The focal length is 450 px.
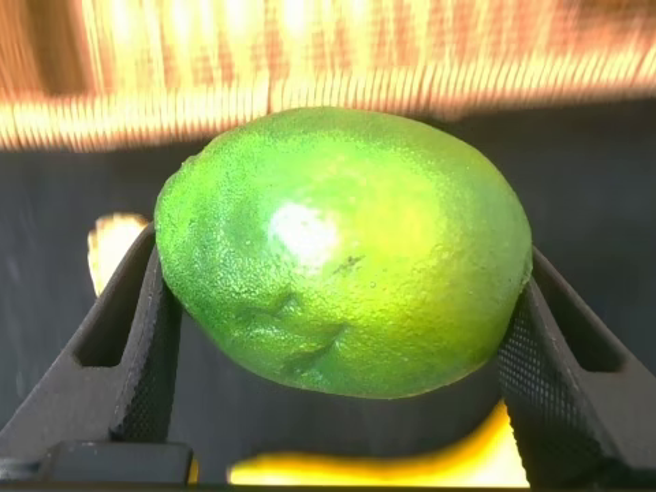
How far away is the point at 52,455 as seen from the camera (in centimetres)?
6.1

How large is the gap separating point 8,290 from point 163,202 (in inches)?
8.61

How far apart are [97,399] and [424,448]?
0.237 metres

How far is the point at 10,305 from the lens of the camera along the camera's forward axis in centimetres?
25.1

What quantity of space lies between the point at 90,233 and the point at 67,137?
0.087 meters

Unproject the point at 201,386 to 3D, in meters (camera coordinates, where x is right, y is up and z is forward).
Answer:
(-0.076, -0.084, 0.260)

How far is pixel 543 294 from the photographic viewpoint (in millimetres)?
100

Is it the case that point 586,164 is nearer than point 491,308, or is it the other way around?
point 491,308

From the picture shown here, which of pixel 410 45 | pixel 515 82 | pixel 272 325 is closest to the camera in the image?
pixel 272 325

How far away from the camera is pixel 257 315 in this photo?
0.083m

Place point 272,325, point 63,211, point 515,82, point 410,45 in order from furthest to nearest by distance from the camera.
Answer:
point 63,211 > point 410,45 > point 515,82 > point 272,325

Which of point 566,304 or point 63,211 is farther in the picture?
point 63,211

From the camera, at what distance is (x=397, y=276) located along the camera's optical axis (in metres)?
0.079

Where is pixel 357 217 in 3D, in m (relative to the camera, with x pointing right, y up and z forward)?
(0.005, 0.005, 0.079)

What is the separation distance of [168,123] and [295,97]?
1.95 inches

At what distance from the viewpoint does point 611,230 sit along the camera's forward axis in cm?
23.8

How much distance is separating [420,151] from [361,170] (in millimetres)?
13

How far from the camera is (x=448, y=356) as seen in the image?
8.8 centimetres

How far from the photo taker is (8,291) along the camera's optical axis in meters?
0.249

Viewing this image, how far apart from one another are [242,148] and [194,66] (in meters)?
0.155

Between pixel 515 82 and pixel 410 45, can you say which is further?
pixel 410 45

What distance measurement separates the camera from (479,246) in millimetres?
85

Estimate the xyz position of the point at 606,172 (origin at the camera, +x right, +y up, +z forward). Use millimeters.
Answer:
(140, 37, 233)
